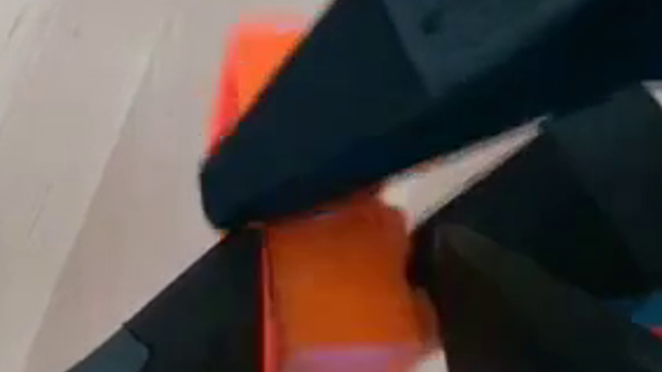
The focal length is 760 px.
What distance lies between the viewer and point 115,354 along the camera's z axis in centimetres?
6.9

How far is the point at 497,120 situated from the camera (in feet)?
0.293

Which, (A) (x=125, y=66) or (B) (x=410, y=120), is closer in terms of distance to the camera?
(B) (x=410, y=120)

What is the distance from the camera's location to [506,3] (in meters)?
0.090

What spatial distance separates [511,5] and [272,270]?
46 mm

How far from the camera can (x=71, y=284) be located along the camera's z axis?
1.035 ft

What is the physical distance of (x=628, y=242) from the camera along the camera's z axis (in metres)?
0.133

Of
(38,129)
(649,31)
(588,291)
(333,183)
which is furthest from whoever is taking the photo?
(38,129)

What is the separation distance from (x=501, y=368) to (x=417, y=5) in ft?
0.144

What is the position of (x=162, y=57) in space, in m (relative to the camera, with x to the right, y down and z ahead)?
(-0.076, -0.058, 0.336)

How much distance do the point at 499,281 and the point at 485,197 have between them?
0.183 ft

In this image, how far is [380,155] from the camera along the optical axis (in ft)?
0.313

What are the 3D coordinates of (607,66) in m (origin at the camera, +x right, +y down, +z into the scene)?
(0.029, -0.013, 0.083)

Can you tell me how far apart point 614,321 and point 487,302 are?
14mm

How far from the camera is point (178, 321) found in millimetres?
75

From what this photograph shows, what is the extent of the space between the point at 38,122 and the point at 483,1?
265 millimetres

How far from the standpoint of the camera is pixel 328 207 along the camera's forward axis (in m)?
0.107

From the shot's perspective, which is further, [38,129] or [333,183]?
[38,129]

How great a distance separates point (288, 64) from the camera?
0.337 ft

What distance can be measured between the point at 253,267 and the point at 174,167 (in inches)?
9.84

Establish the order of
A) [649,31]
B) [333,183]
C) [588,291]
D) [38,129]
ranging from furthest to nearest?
[38,129], [588,291], [333,183], [649,31]

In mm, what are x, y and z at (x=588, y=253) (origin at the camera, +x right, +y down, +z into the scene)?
(43, 11, 133)

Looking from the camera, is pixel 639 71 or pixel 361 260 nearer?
pixel 639 71
